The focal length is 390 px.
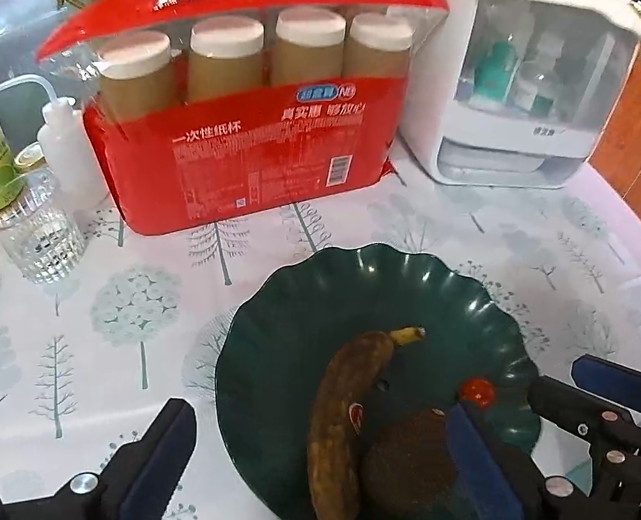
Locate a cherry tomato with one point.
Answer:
[478, 391]

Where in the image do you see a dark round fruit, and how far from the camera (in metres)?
[408,469], 0.194 metres

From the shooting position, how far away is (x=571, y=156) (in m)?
0.407

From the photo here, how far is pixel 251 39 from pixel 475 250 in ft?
0.954

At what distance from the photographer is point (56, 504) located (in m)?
0.058

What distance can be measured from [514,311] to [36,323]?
0.452m

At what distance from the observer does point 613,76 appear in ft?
1.115

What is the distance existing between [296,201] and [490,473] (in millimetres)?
352

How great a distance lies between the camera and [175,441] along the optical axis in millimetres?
92

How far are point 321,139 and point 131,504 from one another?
326 millimetres

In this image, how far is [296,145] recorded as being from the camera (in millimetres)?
342

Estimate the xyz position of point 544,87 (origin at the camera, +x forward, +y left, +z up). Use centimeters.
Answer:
(35.7, -24.7, 20.0)

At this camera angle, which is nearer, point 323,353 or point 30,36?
point 323,353

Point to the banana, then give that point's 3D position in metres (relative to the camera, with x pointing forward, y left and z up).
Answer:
[339,432], at (0.221, -0.011, -0.104)

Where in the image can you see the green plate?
(383,284)

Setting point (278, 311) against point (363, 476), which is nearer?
point (363, 476)

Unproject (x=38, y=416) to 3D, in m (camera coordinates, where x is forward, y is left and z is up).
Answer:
(0.239, 0.230, -0.120)

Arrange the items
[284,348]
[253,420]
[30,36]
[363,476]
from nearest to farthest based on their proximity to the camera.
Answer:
1. [363,476]
2. [253,420]
3. [284,348]
4. [30,36]

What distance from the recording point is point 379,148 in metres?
0.388

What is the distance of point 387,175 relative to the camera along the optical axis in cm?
45.6

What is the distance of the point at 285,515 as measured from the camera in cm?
19.8
